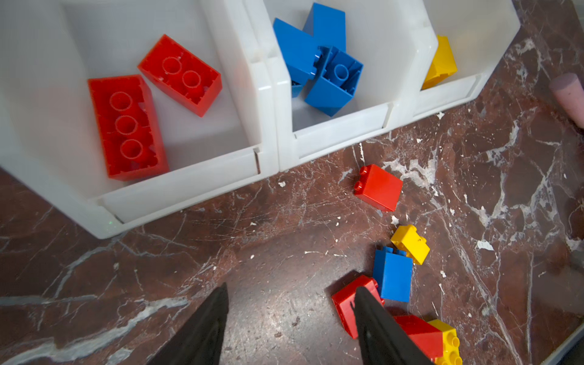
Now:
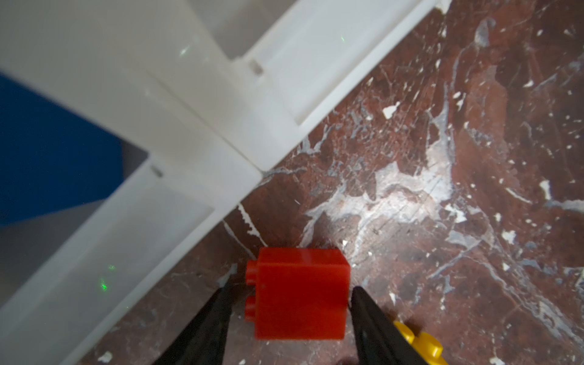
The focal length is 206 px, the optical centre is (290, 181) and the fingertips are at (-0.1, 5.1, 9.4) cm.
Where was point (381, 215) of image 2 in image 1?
[409, 177]
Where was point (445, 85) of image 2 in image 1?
[437, 141]
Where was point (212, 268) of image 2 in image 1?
[342, 166]
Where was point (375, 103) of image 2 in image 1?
[414, 135]
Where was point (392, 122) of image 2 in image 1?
[419, 144]
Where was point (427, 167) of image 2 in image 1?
[427, 167]
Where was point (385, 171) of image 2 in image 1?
[413, 161]
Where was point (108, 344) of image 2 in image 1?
[286, 178]
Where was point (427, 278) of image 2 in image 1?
[421, 214]
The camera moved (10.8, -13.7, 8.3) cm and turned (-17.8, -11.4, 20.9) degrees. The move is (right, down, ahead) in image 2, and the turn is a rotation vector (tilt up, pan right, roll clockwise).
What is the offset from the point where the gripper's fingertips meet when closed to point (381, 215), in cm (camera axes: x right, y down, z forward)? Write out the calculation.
Same point in image 1: (409, 177)
Lens distortion: small
Without the rotation = (409, 177) rotated by (17.8, 11.4, -20.9) degrees = (462, 41)
Disparity in y = 41 − 215 = -174 px
Pixels from centre = 41 − 181 = -140 px
Depth = (focal length × move down − pixels from centre × move ahead) / disparity = (206 × (-13.7) − (-140) × 8.3) / (-174) = (-2822.2 − (-1162)) / (-174) = -1660.2 / (-174) = 9.5 cm
Right of the camera = (x − centre x) × depth / focal length = (381 − 290) × 9.5 / 206 = 4.2 cm
Down from the camera = (y − centre y) × depth / focal length = (215 − 181) × 9.5 / 206 = 1.6 cm
Offset = (right, down, depth) − fingertips = (4.2, 1.6, 9.5) − (-0.1, 5.1, 9.4) = (4.3, -3.5, 0.1) cm
Between the fingers? no
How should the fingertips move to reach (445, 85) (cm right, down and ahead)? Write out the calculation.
Same point in image 1: (437, 141)
Lens distortion: small
Without the rotation = (437, 141) rotated by (17.8, 11.4, -20.9) degrees = (498, -32)
Disparity in y = -32 − 85 = -117 px
Pixels from centre = -32 − 181 = -213 px
Depth = (focal length × move down − pixels from centre × move ahead) / disparity = (206 × (-13.7) − (-213) × 8.3) / (-117) = (-2822.2 − (-1767.9)) / (-117) = -1054.3 / (-117) = 9.0 cm
Right of the camera ≈ 6.8 cm
Down from the camera ≈ -3.9 cm
Offset = (right, down, depth) − fingertips = (6.8, -3.9, 9.0) − (-0.1, 5.1, 9.4) = (6.9, -9.0, -0.4) cm
Between the fingers? no
